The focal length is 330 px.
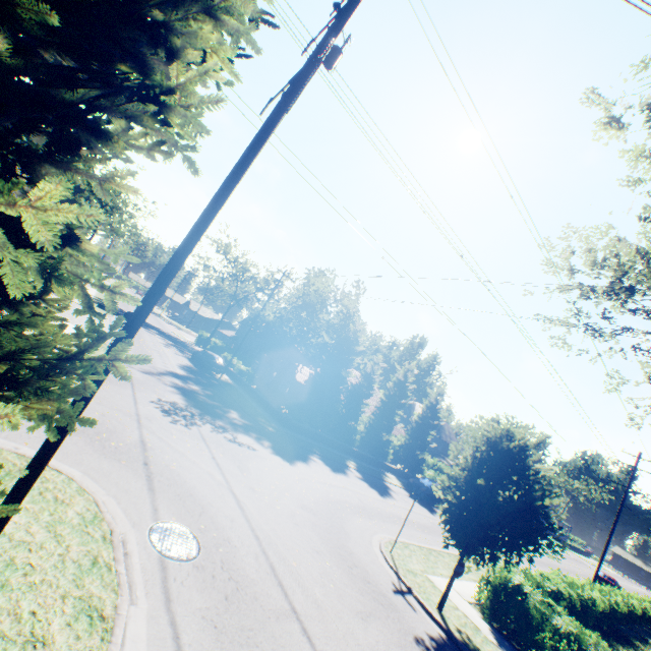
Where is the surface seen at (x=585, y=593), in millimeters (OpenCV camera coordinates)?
(12800, 13201, 16031)

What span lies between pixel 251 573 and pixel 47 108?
27.5ft

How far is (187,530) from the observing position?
7.20 m

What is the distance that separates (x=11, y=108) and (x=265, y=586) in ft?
27.8

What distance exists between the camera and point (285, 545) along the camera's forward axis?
8.82m

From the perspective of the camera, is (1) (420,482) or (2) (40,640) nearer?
(2) (40,640)

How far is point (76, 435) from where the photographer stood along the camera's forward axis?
838cm

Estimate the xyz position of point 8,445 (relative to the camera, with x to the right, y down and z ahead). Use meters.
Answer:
(-6.51, 2.46, 6.69)

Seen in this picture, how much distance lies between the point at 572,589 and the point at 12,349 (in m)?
23.3

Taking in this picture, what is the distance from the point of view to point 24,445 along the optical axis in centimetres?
696

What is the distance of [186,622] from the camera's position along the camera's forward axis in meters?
5.11

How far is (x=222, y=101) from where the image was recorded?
119 inches

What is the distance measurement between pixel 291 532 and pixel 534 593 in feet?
27.3

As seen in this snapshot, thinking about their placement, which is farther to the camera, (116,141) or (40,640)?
(40,640)

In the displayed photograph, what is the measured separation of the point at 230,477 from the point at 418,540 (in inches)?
425

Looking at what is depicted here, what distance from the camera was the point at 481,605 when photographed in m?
12.1

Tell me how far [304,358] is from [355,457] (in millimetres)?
10097

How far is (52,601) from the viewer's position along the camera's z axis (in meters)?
4.23

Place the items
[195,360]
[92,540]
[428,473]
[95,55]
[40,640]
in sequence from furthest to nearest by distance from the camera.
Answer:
[428,473]
[195,360]
[92,540]
[40,640]
[95,55]

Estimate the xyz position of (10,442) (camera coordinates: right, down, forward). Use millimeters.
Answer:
(-6555, 2446, 6777)

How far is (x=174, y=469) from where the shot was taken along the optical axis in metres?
9.48

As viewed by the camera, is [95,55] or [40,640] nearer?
[95,55]

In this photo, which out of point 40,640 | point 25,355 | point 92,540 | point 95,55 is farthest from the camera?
point 92,540
